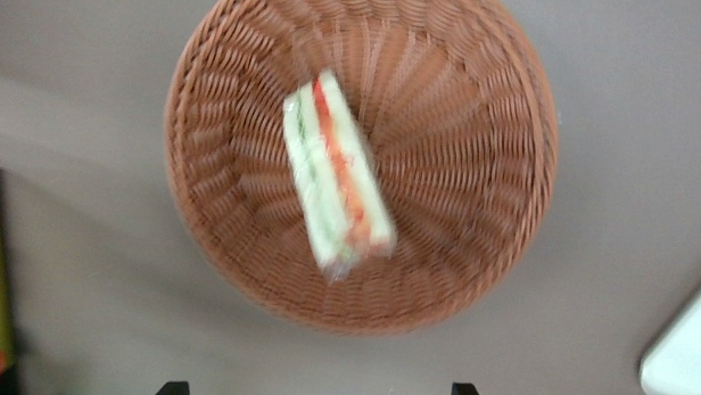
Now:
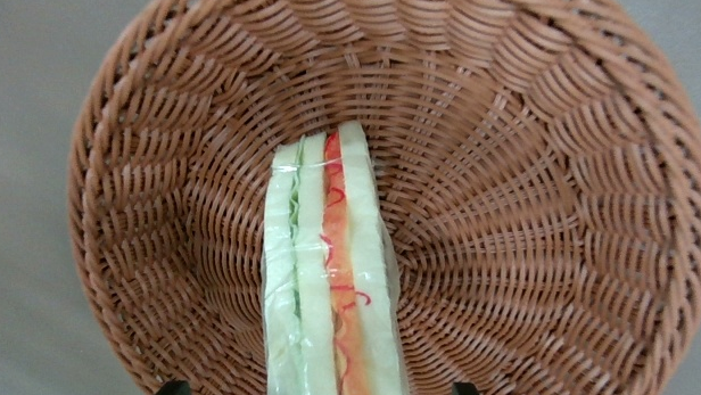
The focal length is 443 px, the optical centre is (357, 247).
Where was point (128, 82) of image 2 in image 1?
[192, 74]
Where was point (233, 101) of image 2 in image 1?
[251, 77]
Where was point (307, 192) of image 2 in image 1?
[307, 116]
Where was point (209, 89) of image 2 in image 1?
[237, 70]
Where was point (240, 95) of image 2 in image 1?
[255, 72]
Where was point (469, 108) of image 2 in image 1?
[395, 48]
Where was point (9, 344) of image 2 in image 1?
[124, 295]
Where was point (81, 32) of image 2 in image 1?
[148, 58]
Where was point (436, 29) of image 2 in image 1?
[362, 4]
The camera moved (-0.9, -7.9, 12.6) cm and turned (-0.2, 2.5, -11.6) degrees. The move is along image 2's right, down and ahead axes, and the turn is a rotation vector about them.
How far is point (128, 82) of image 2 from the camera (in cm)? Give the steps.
In image 1: (192, 74)
Lens distortion: small
Corrected for the turn = (192, 74) rotated by (0.2, -2.5, 11.6) degrees = (209, 37)
Disparity in x = 209 - 128 = 81 px
Pixels from centre = 209 - 357 = -148 px
Depth = (focal length * move right - pixels from centre * move ahead) / disparity = (443 * (-0.9) - (-148) * 12.6) / 81 = (-398.7 - (-1864.8)) / 81 = 1466.1 / 81 = 18.1 cm
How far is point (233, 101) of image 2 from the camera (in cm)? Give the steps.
In image 1: (251, 77)
Lens distortion: small
Corrected for the turn = (251, 77) rotated by (0.2, -2.5, 11.6) degrees = (267, 54)
Disparity in y = 54 - 101 = -47 px
Pixels from centre = 54 - 247 = -193 px
Depth = (focal length * move down - pixels from centre * move ahead) / disparity = (443 * (-7.9) - (-193) * 12.6) / (-47) = (-3499.7 - (-2431.8)) / (-47) = -1067.9 / (-47) = 22.7 cm
